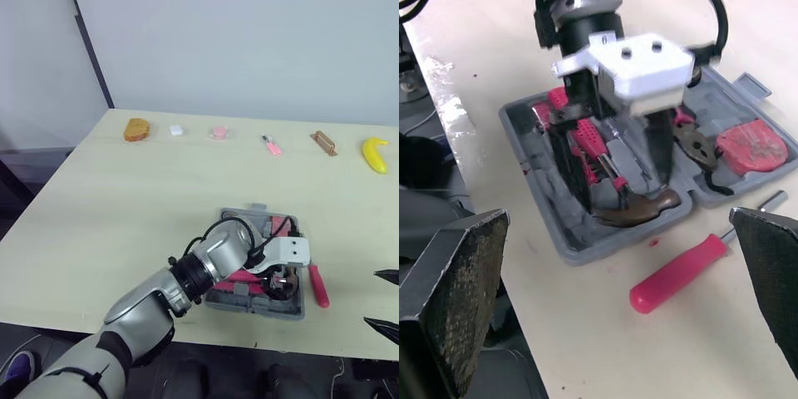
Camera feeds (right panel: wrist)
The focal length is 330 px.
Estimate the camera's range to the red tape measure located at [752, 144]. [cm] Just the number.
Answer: 30.6
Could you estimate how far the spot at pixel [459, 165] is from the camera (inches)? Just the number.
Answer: 12.8
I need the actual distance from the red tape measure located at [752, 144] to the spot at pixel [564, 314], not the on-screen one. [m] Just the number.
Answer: 0.226
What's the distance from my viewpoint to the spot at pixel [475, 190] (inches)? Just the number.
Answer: 11.9
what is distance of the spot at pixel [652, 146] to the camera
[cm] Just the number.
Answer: 26.7
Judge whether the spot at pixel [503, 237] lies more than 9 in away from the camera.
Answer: no
